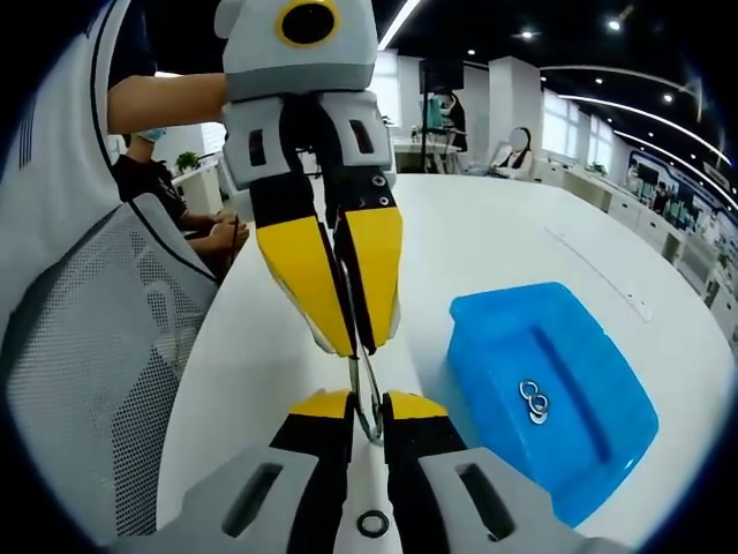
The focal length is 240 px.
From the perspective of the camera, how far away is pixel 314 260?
0.074 m

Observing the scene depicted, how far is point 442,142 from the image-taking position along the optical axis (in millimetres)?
1986

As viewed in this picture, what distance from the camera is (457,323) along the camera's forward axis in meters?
0.156

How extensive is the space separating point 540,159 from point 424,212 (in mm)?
3425

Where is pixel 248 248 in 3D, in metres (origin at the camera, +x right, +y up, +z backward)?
(-0.192, 0.054, -0.348)

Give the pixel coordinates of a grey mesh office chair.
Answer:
(92, 347)

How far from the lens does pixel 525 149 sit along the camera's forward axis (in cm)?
181.9

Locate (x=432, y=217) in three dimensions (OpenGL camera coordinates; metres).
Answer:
(0.113, 0.119, -0.423)

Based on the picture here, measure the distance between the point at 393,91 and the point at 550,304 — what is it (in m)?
4.578

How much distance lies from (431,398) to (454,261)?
0.635ft

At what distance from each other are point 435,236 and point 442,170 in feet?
7.178

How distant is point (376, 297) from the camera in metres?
0.079

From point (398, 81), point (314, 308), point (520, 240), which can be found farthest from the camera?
point (398, 81)

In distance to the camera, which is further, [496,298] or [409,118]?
[409,118]

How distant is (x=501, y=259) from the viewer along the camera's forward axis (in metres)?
0.306

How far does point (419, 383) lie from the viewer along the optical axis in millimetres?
167

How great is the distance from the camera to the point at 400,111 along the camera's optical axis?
348.9 cm

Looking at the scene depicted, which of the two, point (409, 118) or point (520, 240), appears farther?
point (409, 118)
